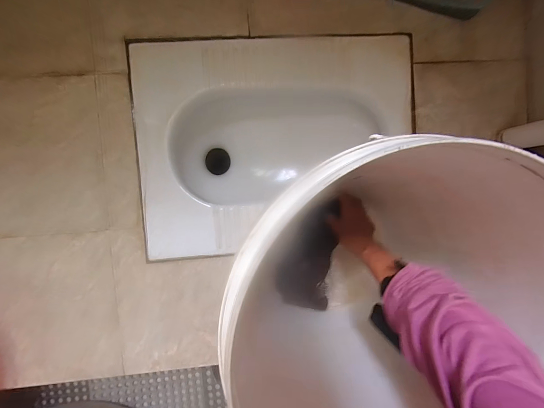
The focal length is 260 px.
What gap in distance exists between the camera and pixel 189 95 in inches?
19.88

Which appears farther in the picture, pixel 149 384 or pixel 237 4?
pixel 149 384

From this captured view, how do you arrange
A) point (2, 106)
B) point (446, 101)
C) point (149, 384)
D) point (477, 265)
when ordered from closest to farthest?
1. point (477, 265)
2. point (2, 106)
3. point (446, 101)
4. point (149, 384)

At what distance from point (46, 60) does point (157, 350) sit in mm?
606

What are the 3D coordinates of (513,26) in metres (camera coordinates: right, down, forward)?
(0.504, -0.370, 0.542)

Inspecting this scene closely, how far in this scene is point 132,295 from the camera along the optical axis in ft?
1.69

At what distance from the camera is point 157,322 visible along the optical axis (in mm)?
522

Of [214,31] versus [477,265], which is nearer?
[477,265]

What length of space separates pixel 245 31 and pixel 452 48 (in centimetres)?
43.2

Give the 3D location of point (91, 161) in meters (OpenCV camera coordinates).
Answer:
(-0.344, -0.082, 0.495)

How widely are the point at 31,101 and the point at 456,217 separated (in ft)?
2.35

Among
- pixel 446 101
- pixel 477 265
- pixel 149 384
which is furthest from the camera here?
pixel 149 384

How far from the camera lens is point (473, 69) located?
556mm

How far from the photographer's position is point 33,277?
49.5 cm

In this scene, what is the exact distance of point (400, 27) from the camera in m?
0.55

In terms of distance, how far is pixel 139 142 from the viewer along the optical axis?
1.652 ft

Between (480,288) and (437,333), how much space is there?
0.14 m

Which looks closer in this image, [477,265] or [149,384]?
[477,265]

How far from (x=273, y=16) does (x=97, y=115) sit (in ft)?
1.28

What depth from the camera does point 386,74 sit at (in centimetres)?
53.7

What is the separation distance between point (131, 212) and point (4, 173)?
0.756ft

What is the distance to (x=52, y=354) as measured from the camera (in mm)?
513

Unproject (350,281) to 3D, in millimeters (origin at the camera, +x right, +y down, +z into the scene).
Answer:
(163, 160, 541)
